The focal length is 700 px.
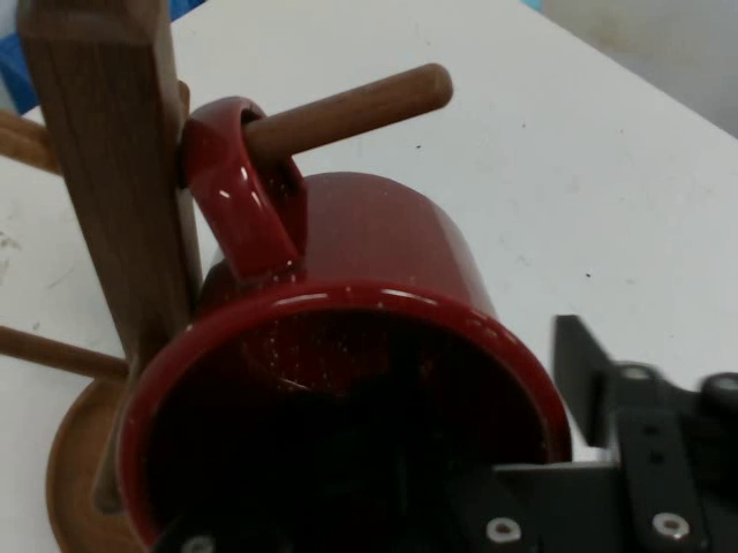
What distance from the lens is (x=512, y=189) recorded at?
20.02 inches

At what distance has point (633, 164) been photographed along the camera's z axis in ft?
1.76

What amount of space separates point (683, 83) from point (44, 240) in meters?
0.92

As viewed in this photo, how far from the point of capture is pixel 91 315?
1.367 feet

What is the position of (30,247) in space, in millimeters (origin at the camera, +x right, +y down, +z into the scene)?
(-209, -18, 433)

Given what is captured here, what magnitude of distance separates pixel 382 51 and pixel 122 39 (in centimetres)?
46.9

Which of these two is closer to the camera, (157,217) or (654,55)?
(157,217)

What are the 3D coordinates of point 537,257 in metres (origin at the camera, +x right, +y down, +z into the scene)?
(0.116, -0.013, 0.481)

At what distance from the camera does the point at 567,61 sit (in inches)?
22.98

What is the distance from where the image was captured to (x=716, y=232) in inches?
20.22

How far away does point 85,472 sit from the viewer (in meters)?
0.36

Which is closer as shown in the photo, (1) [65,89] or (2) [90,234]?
(1) [65,89]

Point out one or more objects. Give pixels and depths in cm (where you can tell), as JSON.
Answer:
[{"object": "red mug", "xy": [381, 248]}, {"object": "mug tree", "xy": [103, 163], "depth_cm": 13.8}]

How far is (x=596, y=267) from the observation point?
19.04 inches

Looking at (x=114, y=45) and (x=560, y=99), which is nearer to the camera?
(x=114, y=45)

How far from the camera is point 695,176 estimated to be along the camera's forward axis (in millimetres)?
538

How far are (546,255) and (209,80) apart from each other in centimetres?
27.6

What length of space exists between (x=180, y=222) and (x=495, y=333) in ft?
0.24
